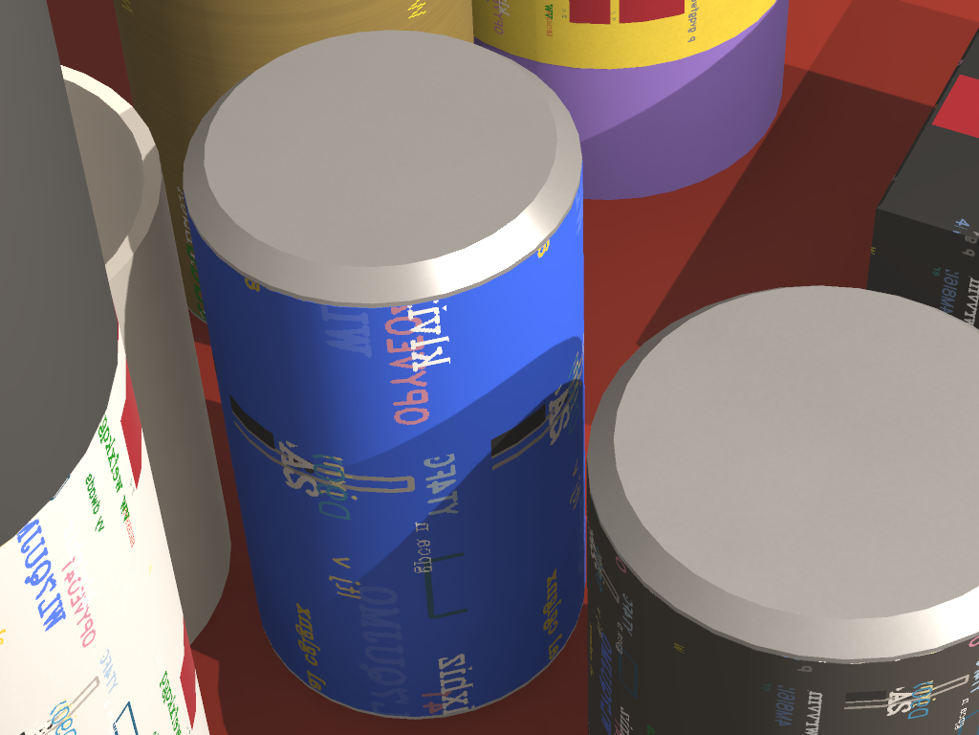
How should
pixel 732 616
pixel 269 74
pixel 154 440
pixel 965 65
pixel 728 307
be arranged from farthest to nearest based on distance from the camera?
pixel 965 65 > pixel 154 440 > pixel 269 74 > pixel 728 307 > pixel 732 616

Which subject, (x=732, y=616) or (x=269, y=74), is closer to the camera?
(x=732, y=616)

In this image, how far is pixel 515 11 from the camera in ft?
1.67

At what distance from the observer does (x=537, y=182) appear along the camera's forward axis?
14.54 inches

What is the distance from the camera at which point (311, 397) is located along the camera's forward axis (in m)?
0.38

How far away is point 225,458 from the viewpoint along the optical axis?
493 mm

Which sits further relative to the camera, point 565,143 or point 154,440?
point 154,440

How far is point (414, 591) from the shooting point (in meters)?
0.41

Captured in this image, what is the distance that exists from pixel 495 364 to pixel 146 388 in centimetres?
7.0

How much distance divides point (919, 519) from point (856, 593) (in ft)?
0.06

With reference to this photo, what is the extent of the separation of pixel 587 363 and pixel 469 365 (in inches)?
5.44

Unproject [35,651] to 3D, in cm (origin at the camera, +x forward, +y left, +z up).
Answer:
(29.6, 5.8, -3.6)

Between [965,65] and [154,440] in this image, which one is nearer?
[154,440]

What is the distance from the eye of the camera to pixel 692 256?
0.53 meters

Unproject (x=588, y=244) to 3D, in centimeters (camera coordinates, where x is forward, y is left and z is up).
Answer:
(53.4, -2.3, 2.9)

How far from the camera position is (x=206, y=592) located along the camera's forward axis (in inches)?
18.09

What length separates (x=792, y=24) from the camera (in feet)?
1.92

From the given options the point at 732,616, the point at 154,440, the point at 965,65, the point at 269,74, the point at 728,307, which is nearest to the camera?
the point at 732,616

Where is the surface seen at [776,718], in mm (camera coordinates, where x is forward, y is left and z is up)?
(337, -42, -51)

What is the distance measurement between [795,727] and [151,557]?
9.7 centimetres

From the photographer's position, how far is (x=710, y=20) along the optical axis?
0.51 metres

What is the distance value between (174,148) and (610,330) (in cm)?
10.7

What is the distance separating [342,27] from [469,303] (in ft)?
0.33
